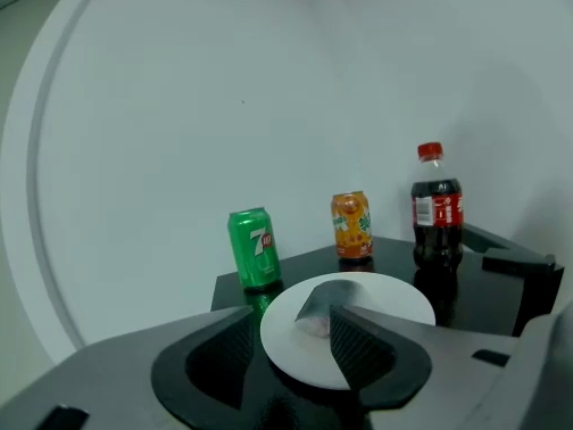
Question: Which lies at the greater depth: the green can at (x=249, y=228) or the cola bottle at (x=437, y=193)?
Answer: The green can.

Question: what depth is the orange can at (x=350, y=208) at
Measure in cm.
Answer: 26.6 centimeters.

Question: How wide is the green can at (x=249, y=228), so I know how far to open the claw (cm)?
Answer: 6.0 centimeters.

